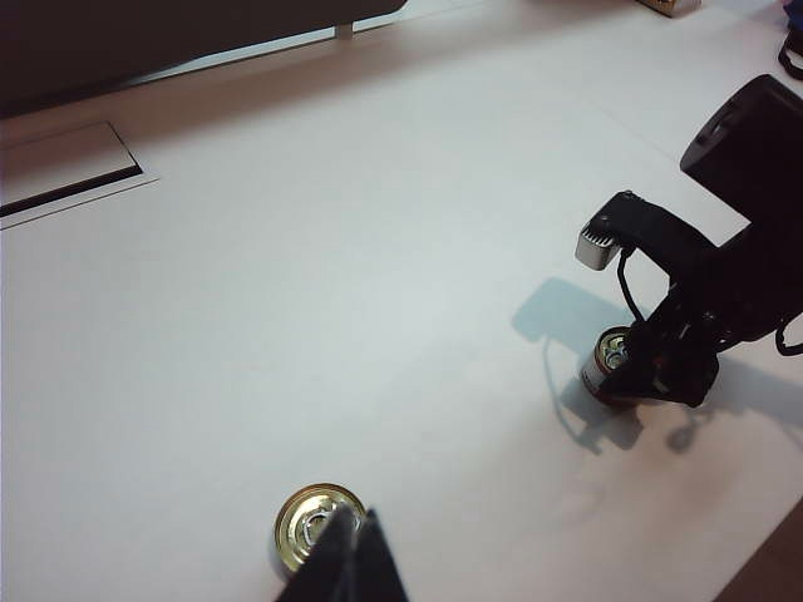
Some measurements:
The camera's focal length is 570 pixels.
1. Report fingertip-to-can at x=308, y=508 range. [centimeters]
25.4 centimetres
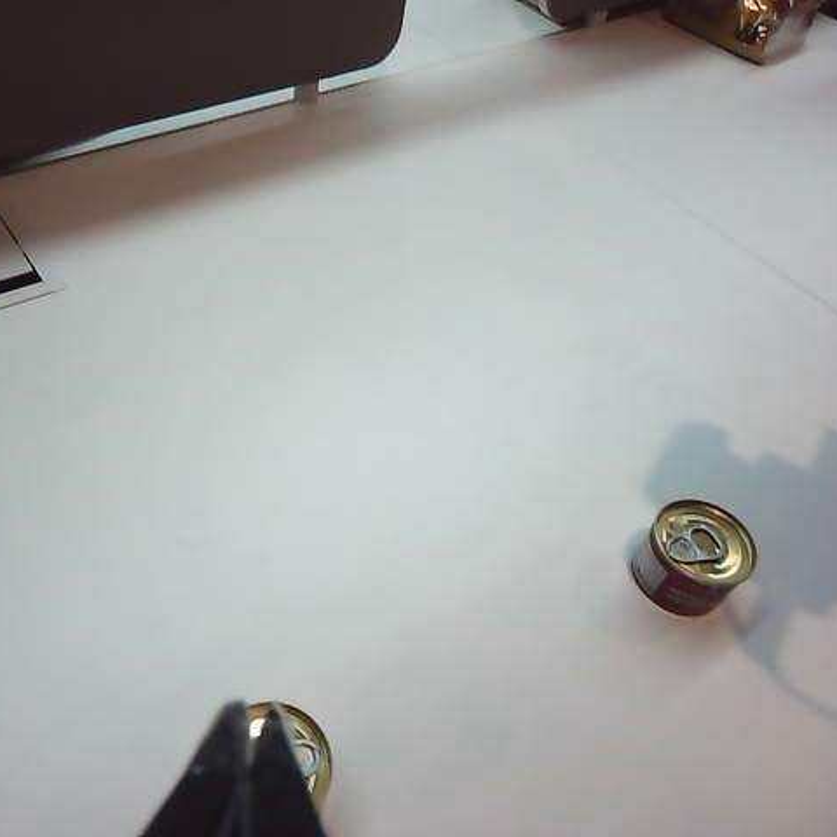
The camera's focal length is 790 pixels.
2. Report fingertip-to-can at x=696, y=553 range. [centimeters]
39.4 centimetres
